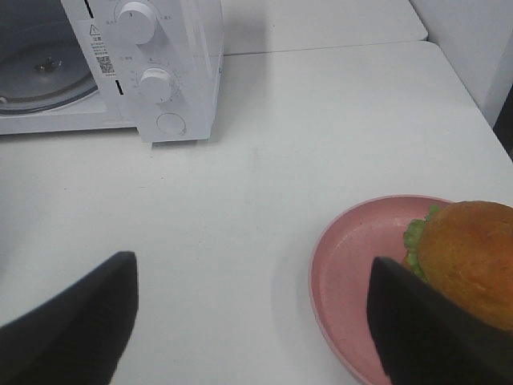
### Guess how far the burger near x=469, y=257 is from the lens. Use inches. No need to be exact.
11

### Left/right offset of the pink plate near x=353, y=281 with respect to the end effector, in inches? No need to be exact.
right 4

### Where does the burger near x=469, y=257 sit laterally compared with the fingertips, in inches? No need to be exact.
right 6

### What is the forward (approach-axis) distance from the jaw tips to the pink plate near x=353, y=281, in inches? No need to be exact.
8

